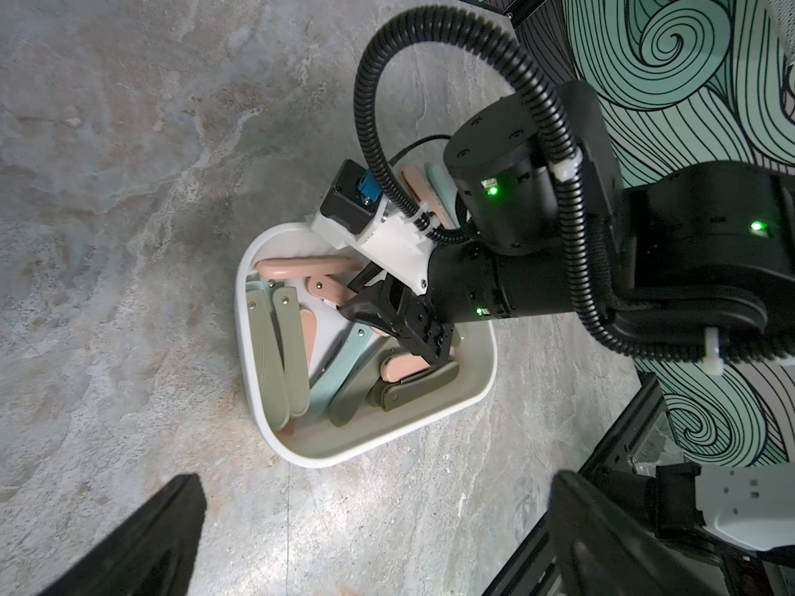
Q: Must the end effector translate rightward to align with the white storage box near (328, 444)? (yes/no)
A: No.
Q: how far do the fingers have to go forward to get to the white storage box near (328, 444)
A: 133 millimetres.
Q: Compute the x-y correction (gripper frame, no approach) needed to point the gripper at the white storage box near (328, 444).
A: Left: 34 millimetres and down: 139 millimetres.
